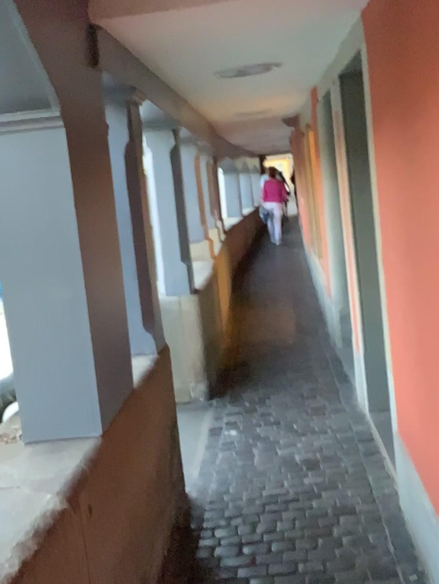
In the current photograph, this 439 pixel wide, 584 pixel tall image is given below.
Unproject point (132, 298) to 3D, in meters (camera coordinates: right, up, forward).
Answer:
(-0.37, -0.03, 3.40)

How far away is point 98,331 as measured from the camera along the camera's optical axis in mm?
2419

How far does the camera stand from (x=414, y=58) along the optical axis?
2.05m

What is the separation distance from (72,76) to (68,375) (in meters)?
0.90

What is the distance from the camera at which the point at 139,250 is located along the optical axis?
11.4 feet

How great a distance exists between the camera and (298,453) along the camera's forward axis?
4.09 m

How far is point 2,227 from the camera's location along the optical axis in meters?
2.31

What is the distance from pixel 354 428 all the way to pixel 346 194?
4.35ft

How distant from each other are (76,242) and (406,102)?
1.03 meters

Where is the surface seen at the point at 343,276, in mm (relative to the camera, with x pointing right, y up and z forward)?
(732, 93, 4690)

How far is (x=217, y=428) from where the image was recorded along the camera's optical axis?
4731 millimetres

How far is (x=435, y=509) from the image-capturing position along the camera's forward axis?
256 centimetres

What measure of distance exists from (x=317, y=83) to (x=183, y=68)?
107cm

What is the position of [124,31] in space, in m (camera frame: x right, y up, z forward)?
(-0.33, 0.89, 2.73)

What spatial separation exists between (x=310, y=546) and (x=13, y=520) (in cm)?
159

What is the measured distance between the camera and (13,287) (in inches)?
92.6

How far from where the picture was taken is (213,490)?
3.78 m

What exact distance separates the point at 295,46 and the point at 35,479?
2.62 meters
